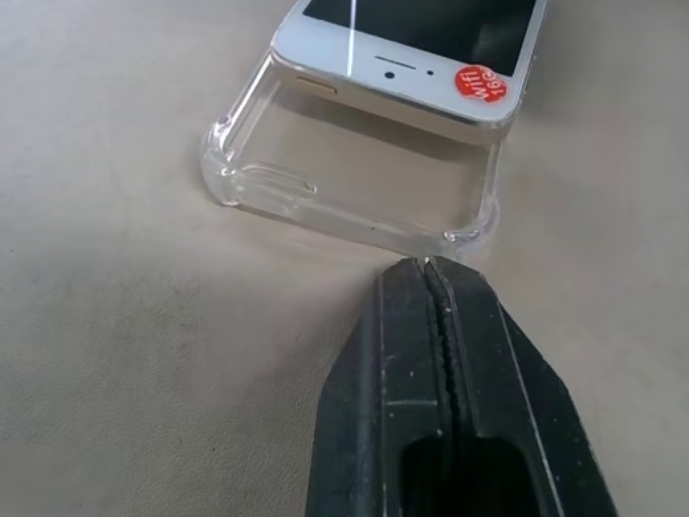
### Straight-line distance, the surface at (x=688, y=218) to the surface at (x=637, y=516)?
My estimate is 6.6 centimeters.

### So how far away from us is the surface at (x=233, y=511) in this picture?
It's about 7.7 centimeters away.

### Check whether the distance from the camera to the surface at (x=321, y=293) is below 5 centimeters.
no

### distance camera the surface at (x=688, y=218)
The surface at (x=688, y=218) sits about 11.1 centimeters away.

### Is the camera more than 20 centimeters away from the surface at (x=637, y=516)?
no

